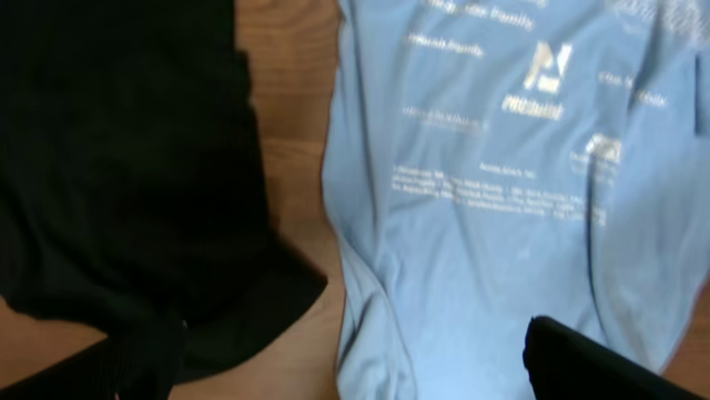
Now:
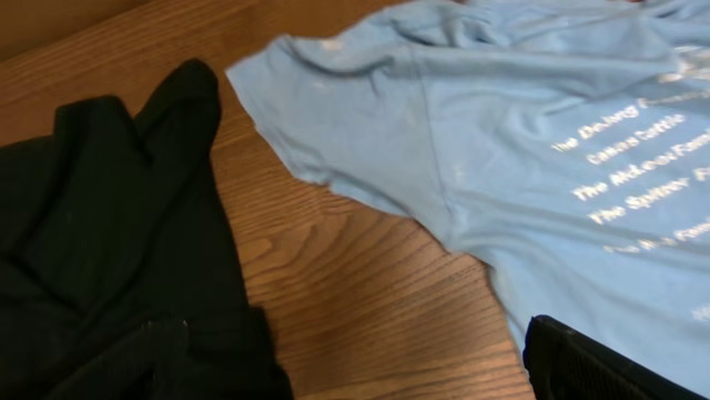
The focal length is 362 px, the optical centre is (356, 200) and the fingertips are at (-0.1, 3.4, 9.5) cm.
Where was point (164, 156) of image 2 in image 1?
out of view
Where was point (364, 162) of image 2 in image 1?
out of view
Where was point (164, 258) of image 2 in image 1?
out of view
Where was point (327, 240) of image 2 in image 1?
[324, 16]
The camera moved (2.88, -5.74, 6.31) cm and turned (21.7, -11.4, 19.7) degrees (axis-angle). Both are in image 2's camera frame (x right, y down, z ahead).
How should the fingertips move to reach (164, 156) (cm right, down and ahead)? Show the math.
In image 1: out of view, so can't triangulate
Depth ≈ 30.1 cm
Right of the camera ≈ -16.1 cm
Down from the camera ≈ -3.8 cm
From the fingertips = (right, down, depth) - fingertips = (-16.1, -3.8, 30.1) - (-0.1, 3.4, 9.5) = (-16.0, -7.2, 20.6) cm
Between the fingers? no
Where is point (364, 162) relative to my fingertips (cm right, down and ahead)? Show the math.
In image 1: out of view, so can't triangulate
Depth ≈ 28.6 cm
Right of the camera = (x - centre x) × depth / focal length = (364 - 356) × 28.6 / 362 = 0.6 cm
Down from the camera = (y - centre y) × depth / focal length = (162 - 200) × 28.6 / 362 = -3.0 cm
From the fingertips = (right, down, depth) - fingertips = (0.6, -3.0, 28.6) - (-0.1, 3.4, 9.5) = (0.7, -6.4, 19.1) cm
Between the fingers? no
